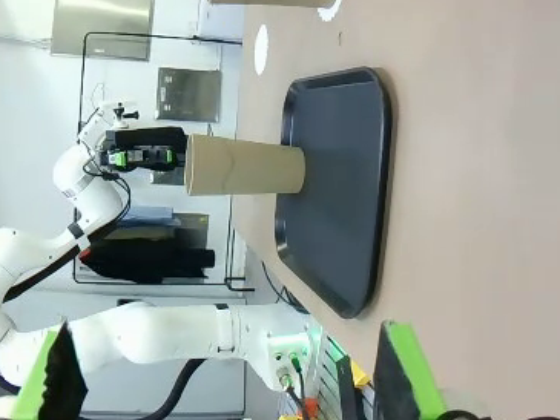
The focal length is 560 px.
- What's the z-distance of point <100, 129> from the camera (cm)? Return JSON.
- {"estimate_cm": 109.0}
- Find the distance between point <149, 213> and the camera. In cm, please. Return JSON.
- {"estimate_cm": 421.8}
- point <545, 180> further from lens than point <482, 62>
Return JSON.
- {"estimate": false}
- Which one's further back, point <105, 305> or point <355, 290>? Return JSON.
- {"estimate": "point <105, 305>"}
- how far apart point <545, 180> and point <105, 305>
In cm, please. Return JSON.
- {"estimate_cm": 438.8}
